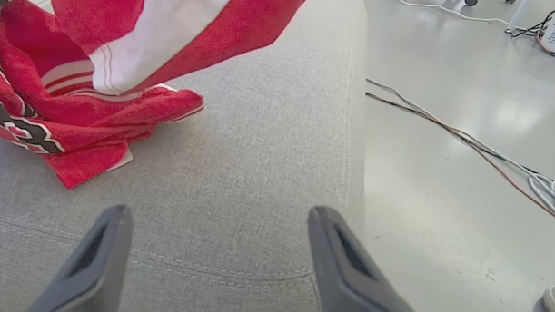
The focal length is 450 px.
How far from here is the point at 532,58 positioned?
6.600ft

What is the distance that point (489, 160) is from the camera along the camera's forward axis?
3.906 feet

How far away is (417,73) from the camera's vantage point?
1.69 metres

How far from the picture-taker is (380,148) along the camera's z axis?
115.0 centimetres

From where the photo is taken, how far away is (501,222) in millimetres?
967

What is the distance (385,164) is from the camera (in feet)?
3.57

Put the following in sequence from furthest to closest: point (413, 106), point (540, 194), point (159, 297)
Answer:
point (413, 106), point (540, 194), point (159, 297)

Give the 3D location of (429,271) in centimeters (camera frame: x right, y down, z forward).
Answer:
(26.3, 20.3, 80.3)

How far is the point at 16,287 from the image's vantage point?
0.952 ft

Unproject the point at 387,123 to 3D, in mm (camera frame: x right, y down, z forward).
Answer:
(295, -86, 1277)

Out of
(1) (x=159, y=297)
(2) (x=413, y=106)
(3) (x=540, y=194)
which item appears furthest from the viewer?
(2) (x=413, y=106)

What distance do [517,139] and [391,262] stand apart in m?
0.72

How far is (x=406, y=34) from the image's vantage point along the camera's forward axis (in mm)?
2089

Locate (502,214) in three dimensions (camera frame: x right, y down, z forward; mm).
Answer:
(468, 125, 997)

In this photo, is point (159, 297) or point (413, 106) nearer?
point (159, 297)

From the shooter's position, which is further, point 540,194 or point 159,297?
point 540,194

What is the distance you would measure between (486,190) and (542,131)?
458 mm

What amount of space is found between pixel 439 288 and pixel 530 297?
0.16m

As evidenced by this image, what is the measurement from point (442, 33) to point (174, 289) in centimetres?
215.9

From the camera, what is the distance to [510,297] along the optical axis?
787mm

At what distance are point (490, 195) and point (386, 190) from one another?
0.24 metres

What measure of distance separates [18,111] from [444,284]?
72.6cm
